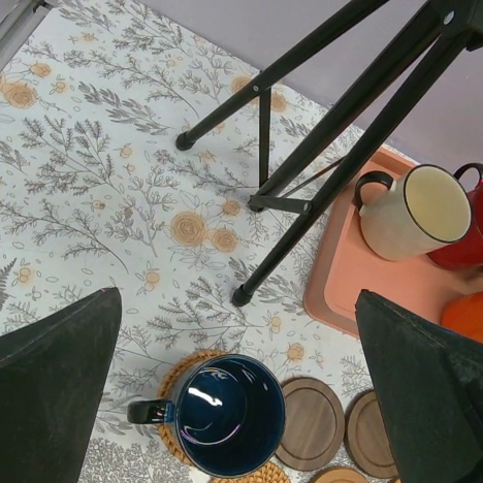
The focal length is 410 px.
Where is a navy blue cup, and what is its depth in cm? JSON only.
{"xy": [224, 410], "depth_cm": 38.5}
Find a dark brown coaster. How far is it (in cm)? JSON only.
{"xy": [314, 433], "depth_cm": 41.2}
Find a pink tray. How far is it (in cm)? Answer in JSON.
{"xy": [346, 268], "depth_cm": 46.5}
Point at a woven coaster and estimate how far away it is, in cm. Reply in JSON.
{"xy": [269, 480], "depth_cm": 38.8}
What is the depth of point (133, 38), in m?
0.479
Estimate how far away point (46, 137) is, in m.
0.414
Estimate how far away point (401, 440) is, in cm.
11.0
